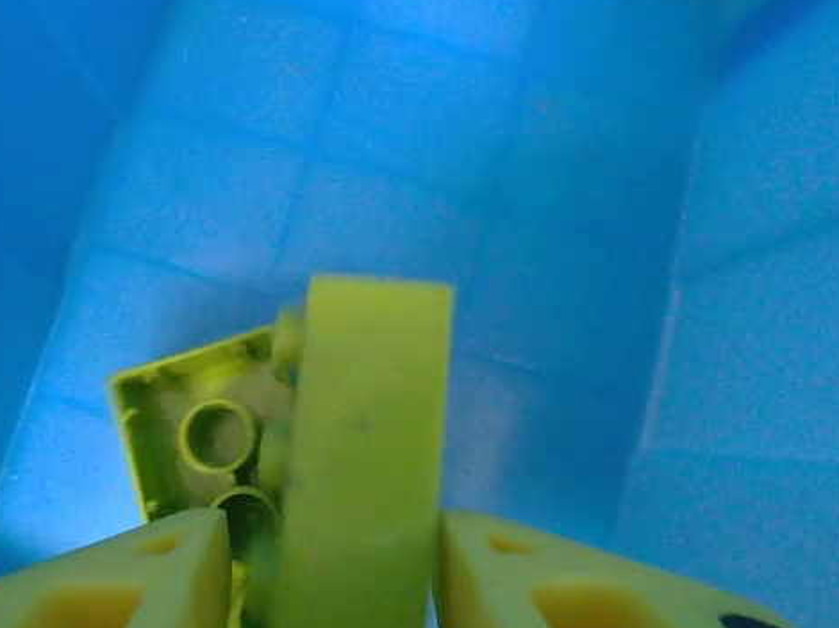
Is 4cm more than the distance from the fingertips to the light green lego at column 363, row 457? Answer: Yes
